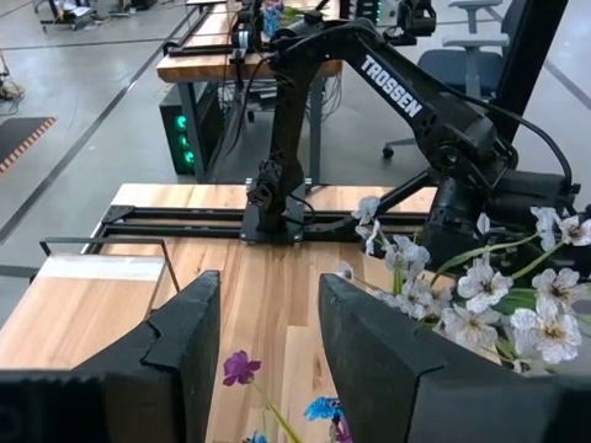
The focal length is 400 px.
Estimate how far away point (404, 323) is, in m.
0.07
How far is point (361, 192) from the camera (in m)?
0.91
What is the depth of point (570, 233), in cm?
38.9
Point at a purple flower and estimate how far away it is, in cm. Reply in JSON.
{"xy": [240, 367], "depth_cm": 35.4}
